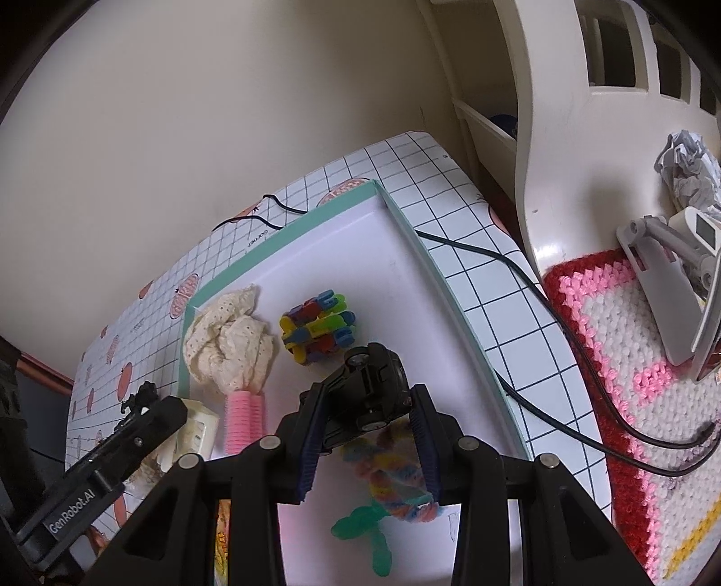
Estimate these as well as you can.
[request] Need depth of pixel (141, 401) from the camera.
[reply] 24.2 cm
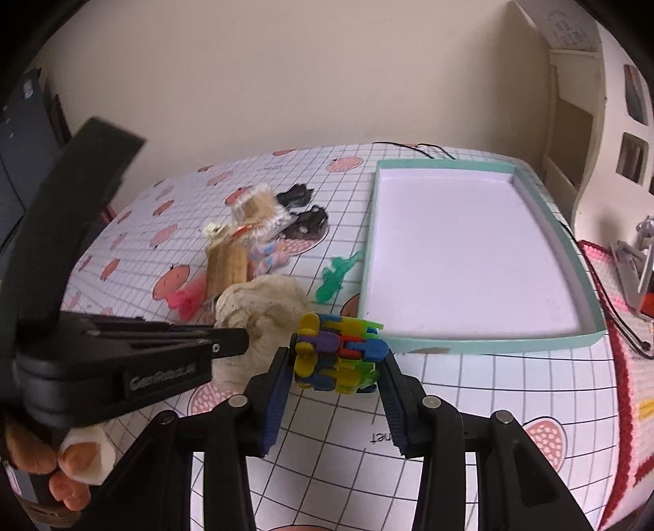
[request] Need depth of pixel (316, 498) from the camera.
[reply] 12.7 cm
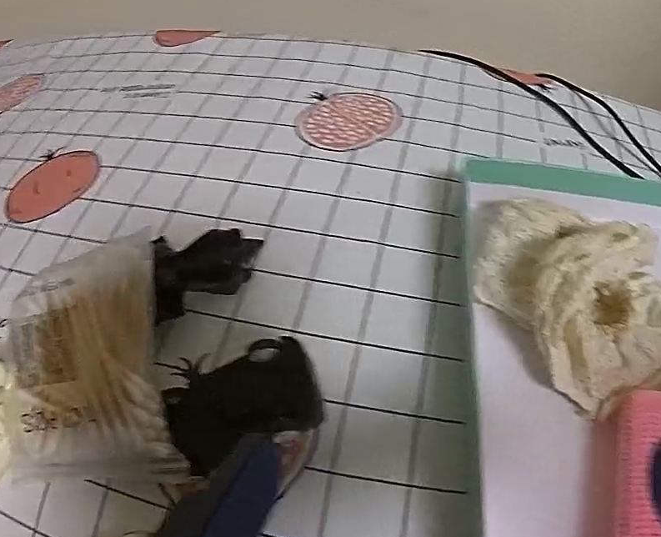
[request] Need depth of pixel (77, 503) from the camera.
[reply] 17.7 cm
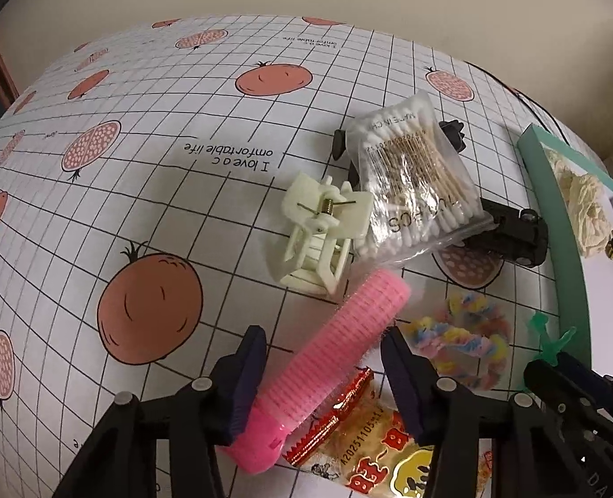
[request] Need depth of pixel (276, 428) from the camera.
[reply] 8.9 cm
